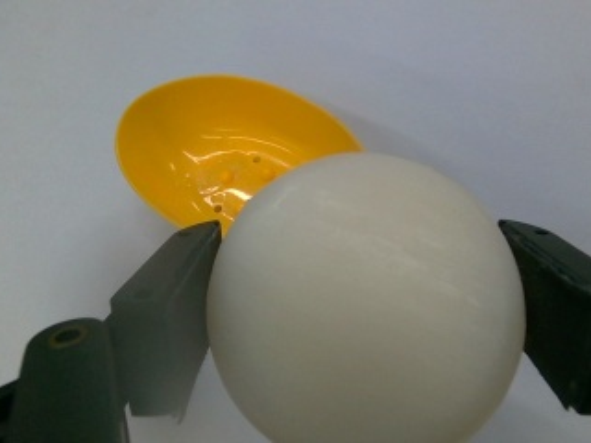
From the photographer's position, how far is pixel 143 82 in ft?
0.919

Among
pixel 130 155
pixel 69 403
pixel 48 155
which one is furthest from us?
pixel 48 155

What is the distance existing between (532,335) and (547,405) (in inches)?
4.13

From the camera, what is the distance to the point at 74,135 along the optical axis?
0.273 m

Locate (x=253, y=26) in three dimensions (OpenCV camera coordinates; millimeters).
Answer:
(-28, -135, 280)

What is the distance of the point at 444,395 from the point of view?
0.213 ft

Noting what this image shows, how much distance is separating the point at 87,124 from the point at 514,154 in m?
0.264

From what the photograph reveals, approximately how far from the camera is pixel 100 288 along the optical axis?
0.727 feet

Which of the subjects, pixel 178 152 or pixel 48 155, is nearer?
pixel 178 152

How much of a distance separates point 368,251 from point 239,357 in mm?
30

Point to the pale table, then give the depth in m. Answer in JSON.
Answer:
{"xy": [578, 83], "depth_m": 0.210}

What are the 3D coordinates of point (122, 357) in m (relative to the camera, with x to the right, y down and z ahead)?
(-0.028, 0.022, 0.068)

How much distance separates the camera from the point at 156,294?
0.222 feet

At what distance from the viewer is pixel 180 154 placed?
0.661ft

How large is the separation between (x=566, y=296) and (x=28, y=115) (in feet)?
1.093

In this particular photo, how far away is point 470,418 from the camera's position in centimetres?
6.6

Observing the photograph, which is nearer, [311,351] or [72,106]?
[311,351]

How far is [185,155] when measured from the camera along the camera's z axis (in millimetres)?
202

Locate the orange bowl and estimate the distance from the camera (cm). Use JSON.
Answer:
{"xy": [209, 146], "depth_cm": 20.5}

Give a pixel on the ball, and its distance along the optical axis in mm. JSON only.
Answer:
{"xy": [366, 305], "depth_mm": 66}
